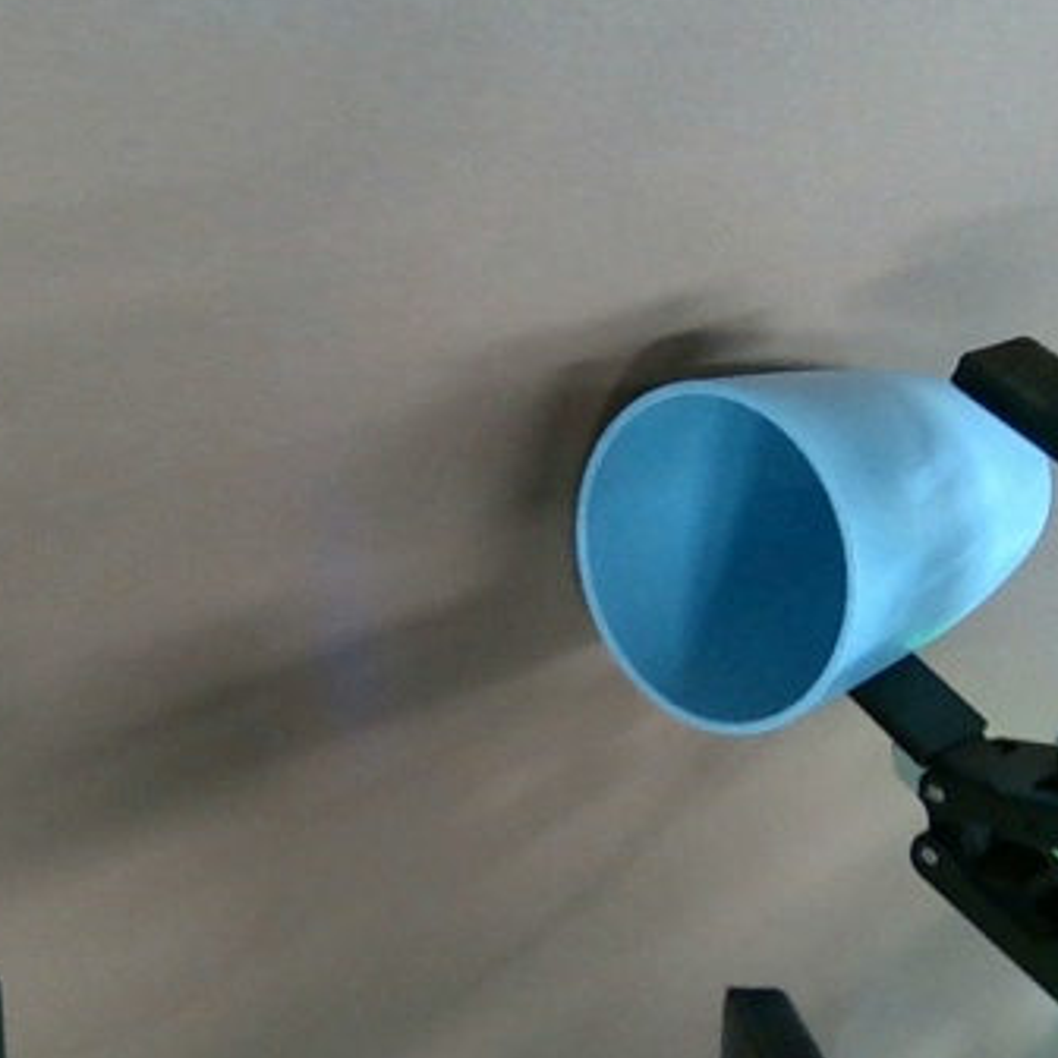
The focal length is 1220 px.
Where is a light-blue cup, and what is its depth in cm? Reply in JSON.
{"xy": [791, 530], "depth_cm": 30.7}
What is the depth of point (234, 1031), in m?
0.33
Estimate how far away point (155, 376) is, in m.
0.22
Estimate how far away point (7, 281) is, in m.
0.20
